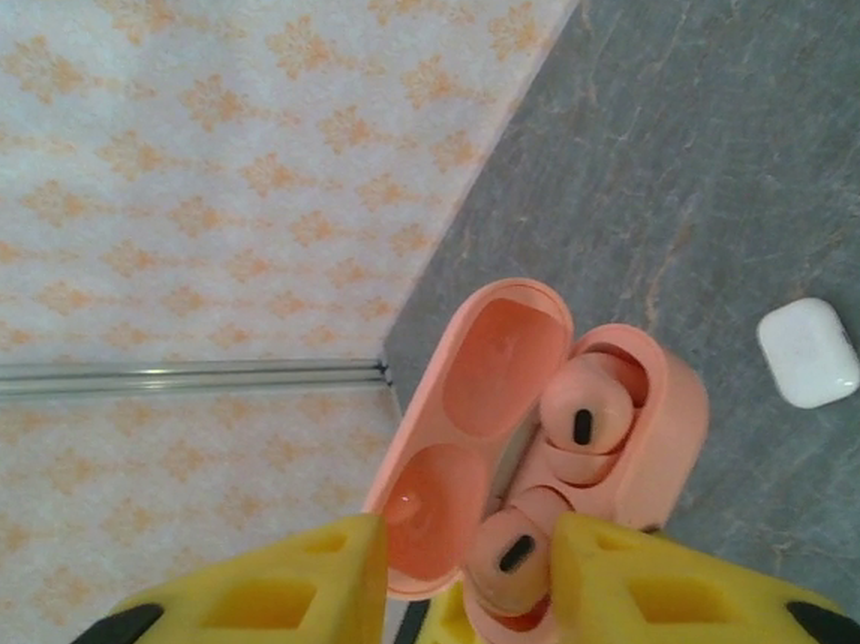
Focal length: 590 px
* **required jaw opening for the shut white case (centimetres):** 4.4
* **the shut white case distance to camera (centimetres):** 32.6
